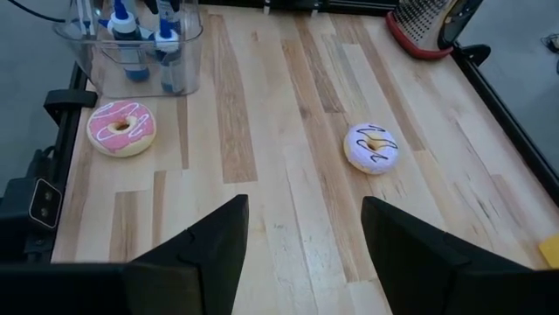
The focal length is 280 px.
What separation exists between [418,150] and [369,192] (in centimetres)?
13.6

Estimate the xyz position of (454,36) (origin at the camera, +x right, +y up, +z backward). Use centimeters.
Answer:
(36.5, 25.7, -58.5)

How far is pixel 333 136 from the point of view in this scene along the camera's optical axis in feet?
1.50

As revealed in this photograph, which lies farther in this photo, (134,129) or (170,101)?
(170,101)

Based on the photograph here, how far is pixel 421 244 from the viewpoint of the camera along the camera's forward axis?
69 mm

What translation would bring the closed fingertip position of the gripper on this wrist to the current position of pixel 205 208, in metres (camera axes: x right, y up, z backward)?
(-0.104, -0.043, -0.247)

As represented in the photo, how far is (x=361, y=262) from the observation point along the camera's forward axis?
358mm

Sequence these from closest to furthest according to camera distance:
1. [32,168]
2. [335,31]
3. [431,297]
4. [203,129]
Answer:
1. [431,297]
2. [32,168]
3. [203,129]
4. [335,31]

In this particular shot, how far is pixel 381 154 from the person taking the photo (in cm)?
41.7

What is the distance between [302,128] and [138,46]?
25.3 cm

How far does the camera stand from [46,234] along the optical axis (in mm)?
303

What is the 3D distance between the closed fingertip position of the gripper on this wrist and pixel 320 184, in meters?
0.30

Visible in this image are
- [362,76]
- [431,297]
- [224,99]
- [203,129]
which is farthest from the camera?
[362,76]

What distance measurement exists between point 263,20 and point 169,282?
0.62 metres

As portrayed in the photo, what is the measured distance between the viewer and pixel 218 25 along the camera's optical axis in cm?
54.6

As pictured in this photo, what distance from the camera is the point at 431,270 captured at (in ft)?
0.21

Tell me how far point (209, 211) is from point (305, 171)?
14.6 centimetres

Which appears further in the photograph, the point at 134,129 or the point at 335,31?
the point at 335,31

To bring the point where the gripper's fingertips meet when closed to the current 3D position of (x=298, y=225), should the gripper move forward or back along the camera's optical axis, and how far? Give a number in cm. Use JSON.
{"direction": "forward", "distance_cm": 25.9}

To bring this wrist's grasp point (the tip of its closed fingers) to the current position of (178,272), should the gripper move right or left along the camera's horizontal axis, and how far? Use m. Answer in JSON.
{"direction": "left", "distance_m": 0.029}

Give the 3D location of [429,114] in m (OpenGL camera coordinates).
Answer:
(0.281, 0.085, -0.528)

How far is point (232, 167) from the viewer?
1.292ft

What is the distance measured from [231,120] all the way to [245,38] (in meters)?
0.20

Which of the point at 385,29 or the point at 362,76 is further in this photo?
the point at 385,29

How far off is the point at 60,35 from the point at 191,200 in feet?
0.79

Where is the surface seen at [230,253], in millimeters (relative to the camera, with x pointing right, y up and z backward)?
(-14, -26, -79)

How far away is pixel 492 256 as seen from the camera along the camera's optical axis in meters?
0.06
